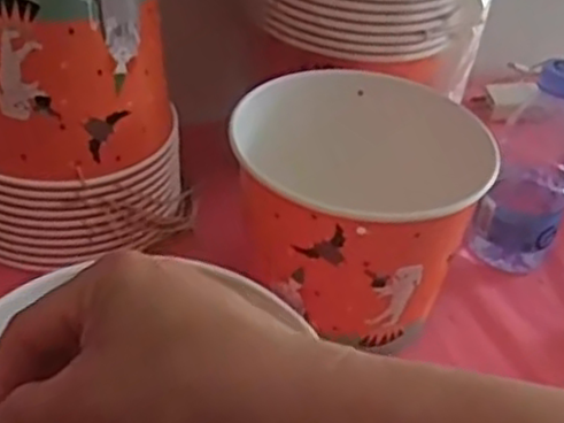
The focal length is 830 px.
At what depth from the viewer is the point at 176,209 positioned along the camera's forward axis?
62.8 centimetres

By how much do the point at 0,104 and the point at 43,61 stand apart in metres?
0.04

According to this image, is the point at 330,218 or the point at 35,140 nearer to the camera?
the point at 330,218

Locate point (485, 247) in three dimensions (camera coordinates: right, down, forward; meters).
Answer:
(0.155, 0.028, 0.628)

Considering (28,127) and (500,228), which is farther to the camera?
(500,228)

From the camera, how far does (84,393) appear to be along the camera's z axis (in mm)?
304

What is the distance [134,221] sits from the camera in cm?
57.5

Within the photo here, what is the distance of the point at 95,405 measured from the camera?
30.0 centimetres

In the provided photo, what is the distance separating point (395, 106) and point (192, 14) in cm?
33.4

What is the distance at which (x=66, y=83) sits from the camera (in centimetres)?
51.2

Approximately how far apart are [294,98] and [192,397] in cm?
33.6

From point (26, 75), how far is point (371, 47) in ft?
0.78

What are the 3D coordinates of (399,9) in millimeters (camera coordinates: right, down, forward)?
(81, -139, 574)

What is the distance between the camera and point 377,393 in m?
0.28

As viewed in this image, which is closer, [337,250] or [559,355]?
[337,250]

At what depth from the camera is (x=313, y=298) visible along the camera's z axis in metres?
0.50

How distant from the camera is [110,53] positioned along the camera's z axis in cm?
51.6

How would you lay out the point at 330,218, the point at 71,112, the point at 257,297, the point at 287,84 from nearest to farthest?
1. the point at 257,297
2. the point at 330,218
3. the point at 71,112
4. the point at 287,84

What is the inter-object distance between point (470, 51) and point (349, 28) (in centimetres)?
8.9

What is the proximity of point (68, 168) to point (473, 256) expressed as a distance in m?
0.30

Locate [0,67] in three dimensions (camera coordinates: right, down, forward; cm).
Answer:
(-16.8, -8.6, 50.6)

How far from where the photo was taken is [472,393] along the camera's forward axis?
0.933 feet

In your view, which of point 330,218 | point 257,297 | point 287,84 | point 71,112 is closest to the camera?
point 257,297
